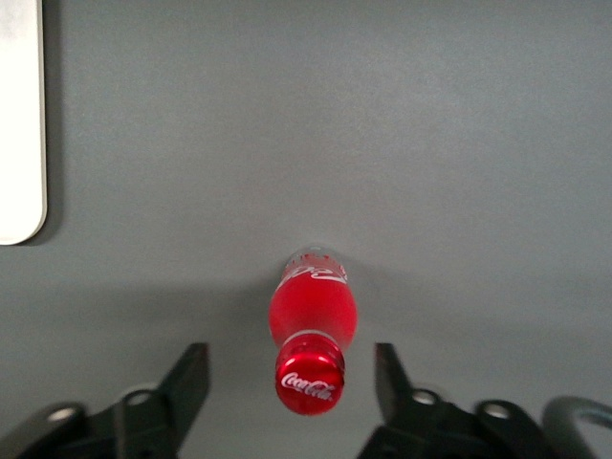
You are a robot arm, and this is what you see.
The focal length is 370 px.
How far away along the pointing direction is the point at column 19, row 124 from the gripper fingertips?
6.6 in.
In the wrist camera image, what side-to-side and up-down translation aligns the tool tip with the point at column 19, row 124?
Left by 9.3 in; up by 4.8 in.
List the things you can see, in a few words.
Coca-Cola bottle, black gripper fingers, white rounded-corner object, grey surface
I'm teleoperating. How do I nudge the gripper in its own frame to get to the coke bottle at column 313, row 337?
Right by 0.4 in; up by 0.3 in; forward by 0.1 in.
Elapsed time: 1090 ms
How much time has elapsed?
The elapsed time is 1090 ms.
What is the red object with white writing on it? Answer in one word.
Bottle
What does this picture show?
A small red Coca-Cola bottle sits on a plain grey surface between two black gripper fingers, with part of a white object at the upper left.
